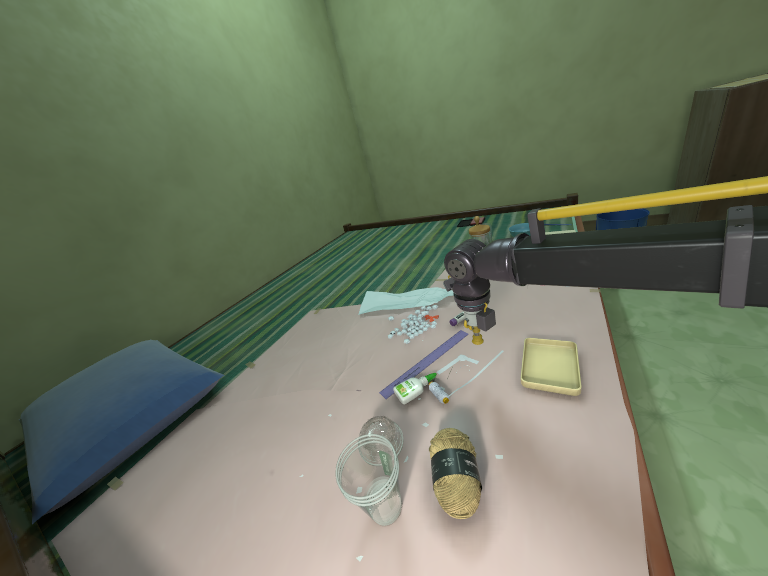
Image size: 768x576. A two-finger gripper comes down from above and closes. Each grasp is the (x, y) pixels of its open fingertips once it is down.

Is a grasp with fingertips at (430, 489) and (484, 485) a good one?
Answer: Yes

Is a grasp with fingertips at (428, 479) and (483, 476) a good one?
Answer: Yes

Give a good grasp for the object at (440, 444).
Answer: [[427, 471], [482, 467]]

